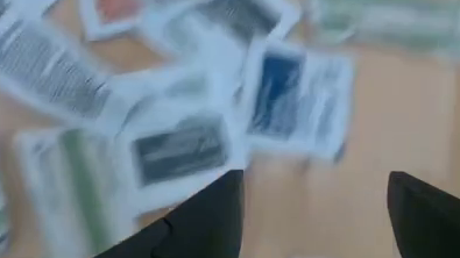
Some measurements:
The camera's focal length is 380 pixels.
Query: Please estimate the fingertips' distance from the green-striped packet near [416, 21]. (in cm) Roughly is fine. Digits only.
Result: 12
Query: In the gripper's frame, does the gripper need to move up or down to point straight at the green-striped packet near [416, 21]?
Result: up
